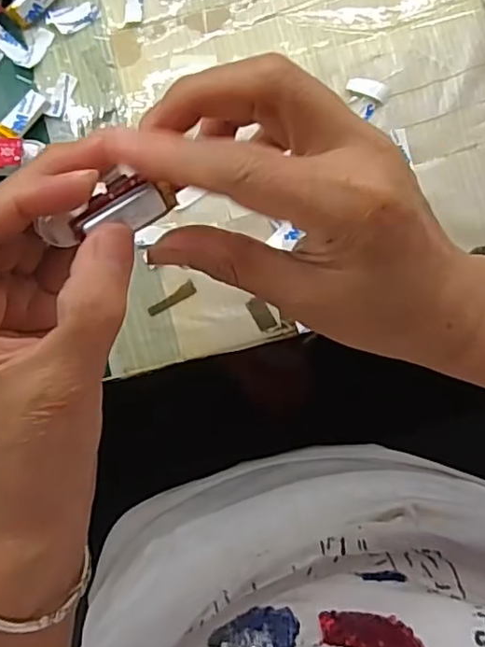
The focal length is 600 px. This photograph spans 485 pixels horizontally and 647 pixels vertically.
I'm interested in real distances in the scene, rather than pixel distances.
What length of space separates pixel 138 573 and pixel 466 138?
358 millimetres

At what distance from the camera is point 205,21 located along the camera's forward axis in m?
0.341

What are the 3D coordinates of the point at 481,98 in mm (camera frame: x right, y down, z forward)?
(144, -135, 339)

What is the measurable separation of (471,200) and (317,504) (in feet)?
0.698

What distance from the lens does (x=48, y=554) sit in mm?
242

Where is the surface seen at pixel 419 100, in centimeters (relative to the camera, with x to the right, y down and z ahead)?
(10.5, -13.3, 33.8)

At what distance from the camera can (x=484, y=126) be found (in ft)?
1.116

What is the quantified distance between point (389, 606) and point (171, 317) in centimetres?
18.2

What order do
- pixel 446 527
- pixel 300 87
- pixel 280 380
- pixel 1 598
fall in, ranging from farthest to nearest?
pixel 280 380 → pixel 446 527 → pixel 1 598 → pixel 300 87

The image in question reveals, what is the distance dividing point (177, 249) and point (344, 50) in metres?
0.203

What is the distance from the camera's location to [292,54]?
1.110 ft

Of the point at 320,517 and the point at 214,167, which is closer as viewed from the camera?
the point at 214,167

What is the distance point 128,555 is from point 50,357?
29.4 cm

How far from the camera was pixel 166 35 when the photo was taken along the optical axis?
34.1cm

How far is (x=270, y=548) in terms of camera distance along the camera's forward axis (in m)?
0.388

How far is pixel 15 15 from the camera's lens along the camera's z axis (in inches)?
13.17

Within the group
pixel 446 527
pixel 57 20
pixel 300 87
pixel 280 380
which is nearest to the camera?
pixel 300 87

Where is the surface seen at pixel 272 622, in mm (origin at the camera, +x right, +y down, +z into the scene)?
(15, 141, 306)

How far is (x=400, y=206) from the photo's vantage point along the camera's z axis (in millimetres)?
190

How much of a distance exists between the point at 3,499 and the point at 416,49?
0.316 m

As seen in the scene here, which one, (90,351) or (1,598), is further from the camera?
(1,598)

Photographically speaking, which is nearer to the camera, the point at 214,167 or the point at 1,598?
the point at 214,167

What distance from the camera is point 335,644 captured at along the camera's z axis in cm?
28.5
